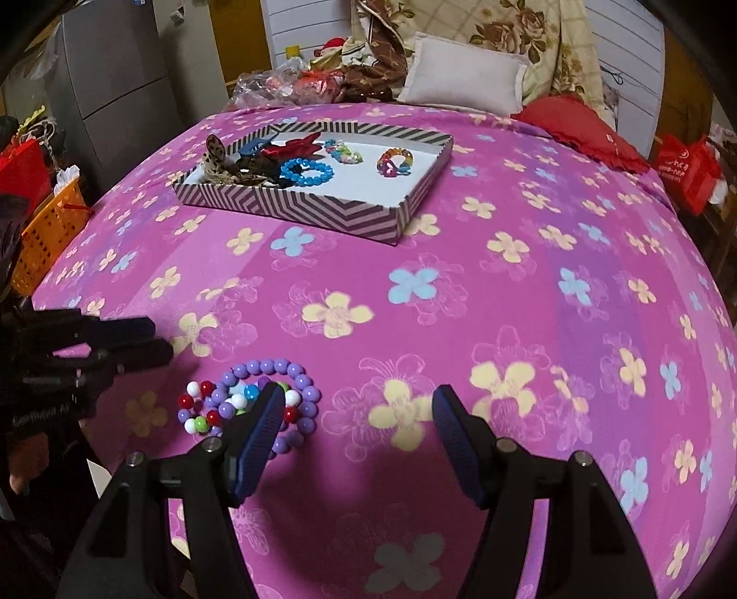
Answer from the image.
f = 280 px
closer to viewer the spot at <343, 171> vs the spot at <559, 279>:
spot at <559, 279>
closer to viewer the spot at <153, 433> vs the spot at <136, 182>:
spot at <153, 433>
closer to viewer the spot at <456, 302> vs the spot at <291, 185>:
spot at <456, 302>
the spot at <164, 299> range from camera (inches):
8.5
line length the spot at <343, 171> to the spot at <291, 185> (inches):
2.6
